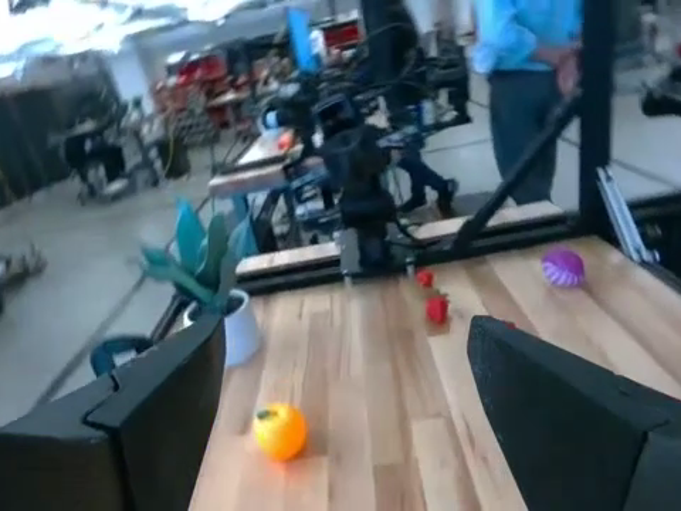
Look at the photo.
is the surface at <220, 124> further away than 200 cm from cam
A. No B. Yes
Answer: B.
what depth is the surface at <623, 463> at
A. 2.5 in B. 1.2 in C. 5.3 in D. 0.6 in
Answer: A.
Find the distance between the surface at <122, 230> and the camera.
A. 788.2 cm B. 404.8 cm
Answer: B.
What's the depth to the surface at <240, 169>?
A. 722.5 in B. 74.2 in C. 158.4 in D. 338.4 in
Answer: B.
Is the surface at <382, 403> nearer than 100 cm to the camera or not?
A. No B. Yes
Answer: B.
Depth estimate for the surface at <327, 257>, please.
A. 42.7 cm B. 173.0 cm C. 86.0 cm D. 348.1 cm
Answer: C.
